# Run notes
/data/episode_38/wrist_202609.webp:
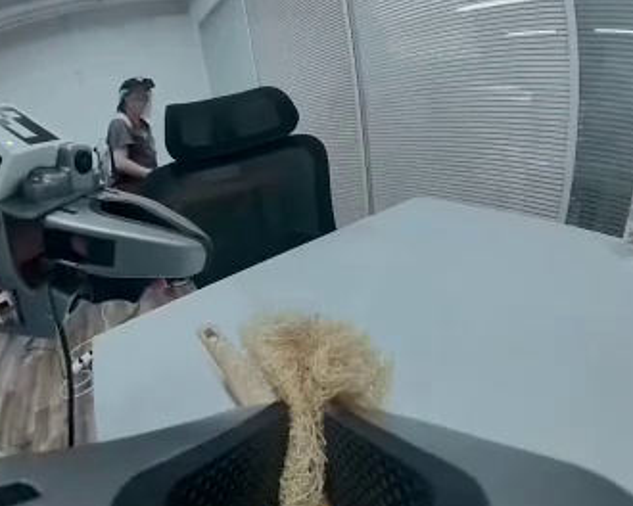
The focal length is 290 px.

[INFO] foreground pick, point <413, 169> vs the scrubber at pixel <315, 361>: the scrubber at pixel <315, 361>
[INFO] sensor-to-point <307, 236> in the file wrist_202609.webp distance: 73.6 cm
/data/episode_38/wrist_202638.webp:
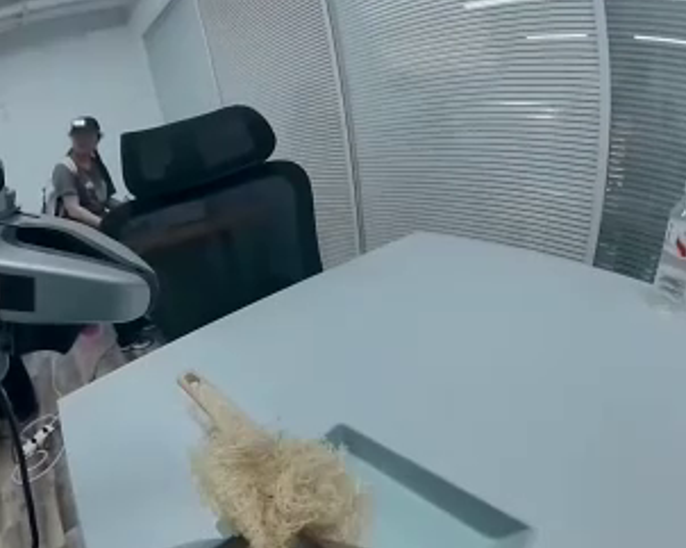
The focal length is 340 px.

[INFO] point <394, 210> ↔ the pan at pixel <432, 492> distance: 136.5 cm
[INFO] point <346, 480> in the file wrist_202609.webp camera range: 8.2 cm
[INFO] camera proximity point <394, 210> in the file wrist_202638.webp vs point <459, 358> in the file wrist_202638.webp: point <459, 358> in the file wrist_202638.webp
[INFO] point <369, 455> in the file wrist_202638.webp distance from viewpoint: 25.1 cm
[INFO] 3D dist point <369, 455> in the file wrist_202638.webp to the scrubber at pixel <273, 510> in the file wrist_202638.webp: 18.6 cm
